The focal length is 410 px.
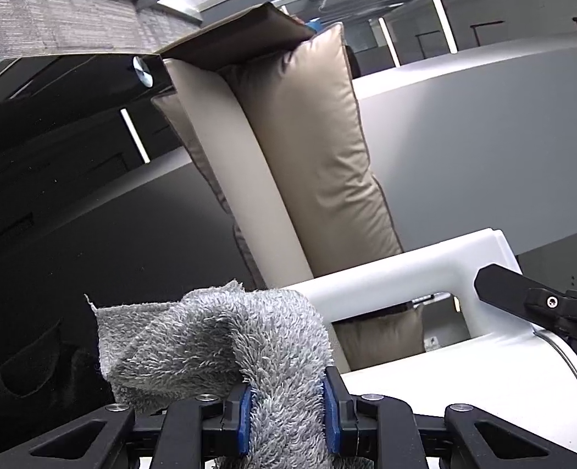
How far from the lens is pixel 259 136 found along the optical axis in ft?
4.125

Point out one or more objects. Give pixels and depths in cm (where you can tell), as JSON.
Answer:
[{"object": "white jug", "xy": [475, 393]}, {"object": "grey cloth", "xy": [234, 338], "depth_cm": 12.9}]

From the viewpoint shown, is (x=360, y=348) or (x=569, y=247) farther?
(x=569, y=247)

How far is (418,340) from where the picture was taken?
5.280 feet

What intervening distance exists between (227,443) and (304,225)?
128.6 centimetres

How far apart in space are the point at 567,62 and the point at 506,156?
1.887ft

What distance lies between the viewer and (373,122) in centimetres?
159.6

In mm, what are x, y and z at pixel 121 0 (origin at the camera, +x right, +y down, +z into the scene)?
(-786, -1145, 1608)

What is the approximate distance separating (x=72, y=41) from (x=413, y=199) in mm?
1469

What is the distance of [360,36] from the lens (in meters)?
6.769

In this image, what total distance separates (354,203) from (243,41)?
68.7 centimetres

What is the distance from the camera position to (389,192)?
170.7cm

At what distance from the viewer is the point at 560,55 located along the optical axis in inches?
55.80

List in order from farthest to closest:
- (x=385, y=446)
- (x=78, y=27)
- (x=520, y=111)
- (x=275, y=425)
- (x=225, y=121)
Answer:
(x=520, y=111)
(x=78, y=27)
(x=225, y=121)
(x=275, y=425)
(x=385, y=446)

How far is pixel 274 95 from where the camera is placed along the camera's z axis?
1.206m

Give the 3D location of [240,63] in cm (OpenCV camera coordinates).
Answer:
(-15.7, -56.6, 125.9)

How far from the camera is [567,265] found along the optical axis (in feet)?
15.614

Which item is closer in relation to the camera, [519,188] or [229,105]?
[229,105]
